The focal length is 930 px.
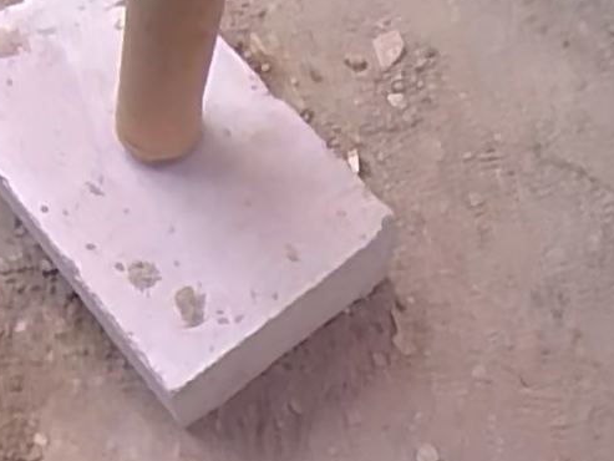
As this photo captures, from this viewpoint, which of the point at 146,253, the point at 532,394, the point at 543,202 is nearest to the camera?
the point at 146,253

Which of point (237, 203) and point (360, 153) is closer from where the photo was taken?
point (237, 203)

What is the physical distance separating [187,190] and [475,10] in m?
0.330

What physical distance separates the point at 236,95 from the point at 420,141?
0.597 feet

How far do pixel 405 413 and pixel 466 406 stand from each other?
46mm

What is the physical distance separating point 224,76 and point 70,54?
0.413 ft

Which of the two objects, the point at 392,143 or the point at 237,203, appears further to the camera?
the point at 392,143

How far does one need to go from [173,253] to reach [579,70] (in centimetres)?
39.6

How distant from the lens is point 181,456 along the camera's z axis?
2.193ft

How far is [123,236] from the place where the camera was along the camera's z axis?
0.638 metres

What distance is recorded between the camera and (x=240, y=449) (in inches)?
26.36

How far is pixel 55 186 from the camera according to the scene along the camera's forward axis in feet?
2.146

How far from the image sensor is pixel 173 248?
0.639m

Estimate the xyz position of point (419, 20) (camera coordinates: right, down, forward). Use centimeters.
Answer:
(10.0, -18.7, 82.5)

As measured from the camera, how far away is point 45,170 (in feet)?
2.166

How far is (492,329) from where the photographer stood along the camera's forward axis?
2.358ft

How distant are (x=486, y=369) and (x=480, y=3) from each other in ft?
1.078

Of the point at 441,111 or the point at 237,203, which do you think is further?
the point at 441,111

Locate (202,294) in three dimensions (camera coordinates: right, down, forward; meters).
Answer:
(-0.070, 0.043, 0.620)

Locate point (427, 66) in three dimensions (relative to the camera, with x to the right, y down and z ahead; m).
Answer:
(0.106, -0.143, 0.813)

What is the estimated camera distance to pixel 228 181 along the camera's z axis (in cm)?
66.3

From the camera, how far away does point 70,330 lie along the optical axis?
0.705 metres

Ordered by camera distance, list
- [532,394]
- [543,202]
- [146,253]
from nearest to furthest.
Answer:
[146,253] < [532,394] < [543,202]
